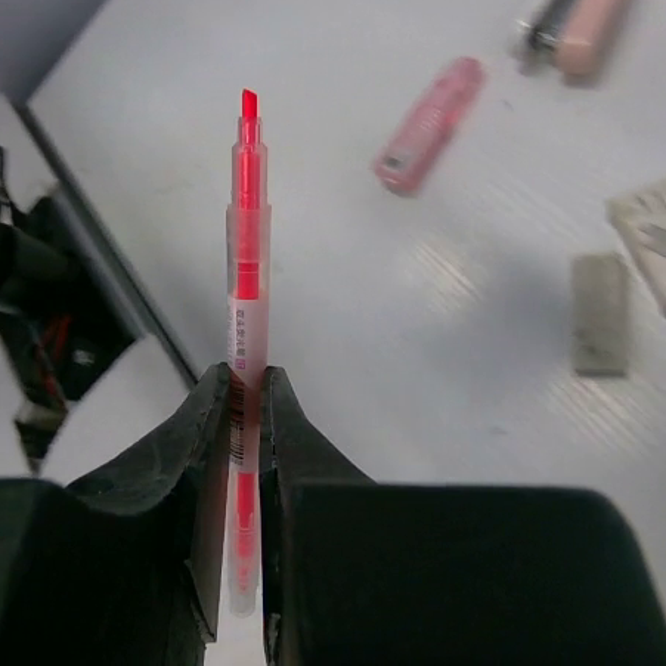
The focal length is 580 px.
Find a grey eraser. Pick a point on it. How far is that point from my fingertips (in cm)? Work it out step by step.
Where the fingertips would meet: at (246, 382), depth ≈ 14.9 cm
Grey eraser: at (600, 275), depth ≈ 25.7 cm
Ahead = object depth - fingertip depth = 25.7 - 14.9 = 10.8 cm
Right of the fingertips ≈ 15.3 cm
Down from the fingertips ≈ -3.3 cm
Distance = √(ahead² + right² + down²) = √(10.8² + 15.3² + (-3.3)²) = 19.0 cm
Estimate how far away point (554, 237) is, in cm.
28.2
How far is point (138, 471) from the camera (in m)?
0.08
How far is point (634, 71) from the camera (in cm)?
28.5
